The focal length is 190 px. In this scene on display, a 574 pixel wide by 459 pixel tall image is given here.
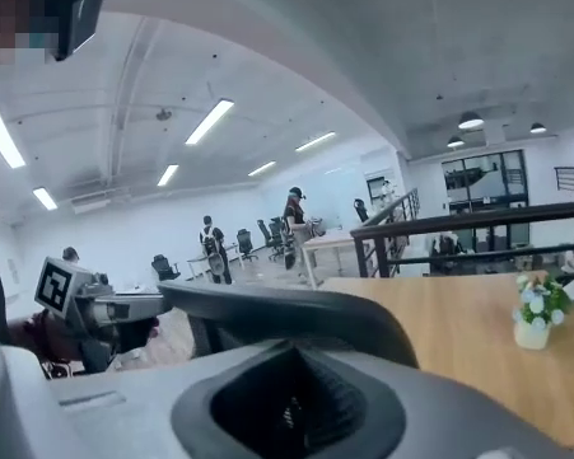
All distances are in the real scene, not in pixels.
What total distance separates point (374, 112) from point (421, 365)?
2.553 meters

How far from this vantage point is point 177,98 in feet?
9.137

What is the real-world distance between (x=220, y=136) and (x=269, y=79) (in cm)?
204.9

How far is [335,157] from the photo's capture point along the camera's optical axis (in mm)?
5355

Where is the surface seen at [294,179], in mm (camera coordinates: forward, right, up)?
(5787, 226, 1510)

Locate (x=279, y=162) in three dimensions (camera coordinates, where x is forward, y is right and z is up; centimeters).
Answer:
(598.9, -24.8, 214.1)

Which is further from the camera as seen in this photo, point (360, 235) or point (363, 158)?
point (363, 158)

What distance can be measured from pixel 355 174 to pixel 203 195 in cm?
465.2

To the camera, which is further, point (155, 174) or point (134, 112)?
point (155, 174)

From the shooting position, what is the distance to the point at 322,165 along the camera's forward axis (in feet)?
18.076

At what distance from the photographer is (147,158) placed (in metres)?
4.120

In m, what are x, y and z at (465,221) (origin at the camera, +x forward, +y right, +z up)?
(0.829, 0.978, 0.062)

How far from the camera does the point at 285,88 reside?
3464 millimetres

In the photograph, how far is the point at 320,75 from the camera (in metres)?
1.236

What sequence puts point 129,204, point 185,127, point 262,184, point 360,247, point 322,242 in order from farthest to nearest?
point 262,184
point 129,204
point 185,127
point 322,242
point 360,247

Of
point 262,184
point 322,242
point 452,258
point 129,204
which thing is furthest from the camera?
point 262,184

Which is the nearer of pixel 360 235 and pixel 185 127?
pixel 360 235

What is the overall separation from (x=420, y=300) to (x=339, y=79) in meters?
1.646

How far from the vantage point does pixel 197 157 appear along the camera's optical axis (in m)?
5.169

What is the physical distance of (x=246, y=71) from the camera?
273.8cm

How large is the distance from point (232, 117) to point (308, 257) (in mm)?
3529

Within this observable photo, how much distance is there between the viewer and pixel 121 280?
4130 millimetres

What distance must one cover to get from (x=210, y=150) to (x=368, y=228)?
521.9 cm
